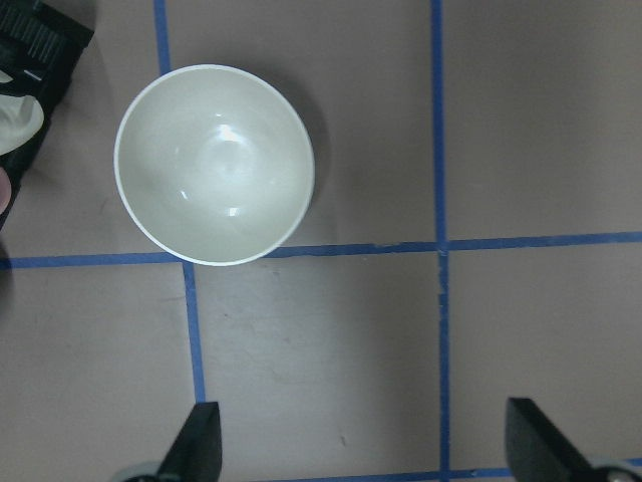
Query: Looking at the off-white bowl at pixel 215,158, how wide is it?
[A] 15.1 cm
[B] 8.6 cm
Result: A
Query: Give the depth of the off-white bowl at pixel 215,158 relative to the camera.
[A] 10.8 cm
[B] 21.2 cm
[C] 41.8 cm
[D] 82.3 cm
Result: C
